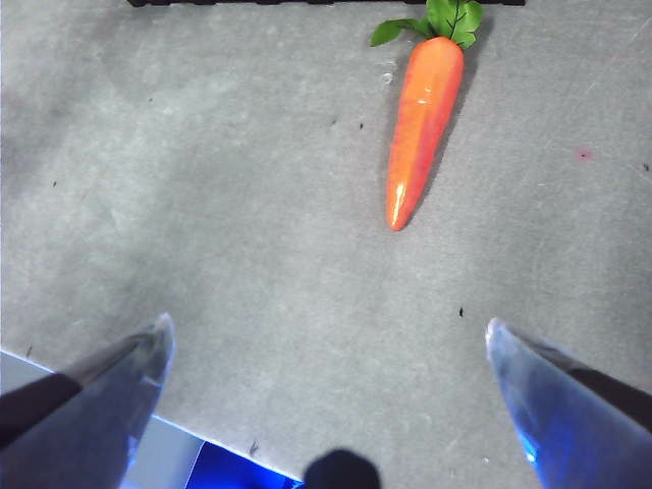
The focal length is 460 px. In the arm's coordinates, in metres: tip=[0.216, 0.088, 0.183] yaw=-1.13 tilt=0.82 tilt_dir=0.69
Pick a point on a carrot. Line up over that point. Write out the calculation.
Carrot: pixel (435, 66)
Spot straight below the gripper: (402, 395)
Offset right in the image ~ 0.040 m
Offset up in the image ~ 0.210 m
Image right, in the arm's axes = (cos(yaw), sin(yaw)) = (cos(-1.13), sin(-1.13)) = (0.427, -0.904)
Image up, in the arm's axes = (-sin(yaw), cos(yaw)) = (0.904, 0.427)
Move = offset right * image right + offset up * image up = 0.040 * (0.427, -0.904) + 0.210 * (0.904, 0.427) = (0.207, 0.054) m
Goal = tip + move = (0.216, 0.088) + (0.207, 0.054) = (0.423, 0.142) m
Length of the move = sqrt(0.207**2 + 0.054**2) = 0.214 m
Lined up before moving (within 0.02 m)? 0.214 >= 0.02, so no
